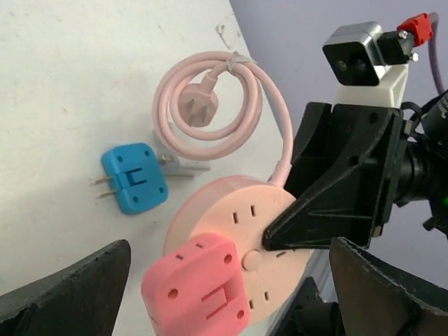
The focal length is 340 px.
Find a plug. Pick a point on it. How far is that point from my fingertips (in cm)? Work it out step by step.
Where the fingertips would meet: pixel (230, 243), depth ≈ 14.8 cm
Plug: pixel (196, 299), depth ≈ 17.6 cm
Forward = object depth - fingertip depth = 17.6 - 14.8 = 2.8 cm
Right of the fingertips ≈ -1.9 cm
Down from the fingertips ≈ 3.4 cm
Straight-line distance = sqrt(forward^2 + right^2 + down^2) = sqrt(2.8^2 + (-1.9)^2 + 3.4^2) = 4.8 cm
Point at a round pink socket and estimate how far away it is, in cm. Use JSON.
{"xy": [227, 215], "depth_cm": 19.8}
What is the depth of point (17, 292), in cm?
9.0
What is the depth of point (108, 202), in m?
0.30
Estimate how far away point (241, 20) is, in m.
0.71
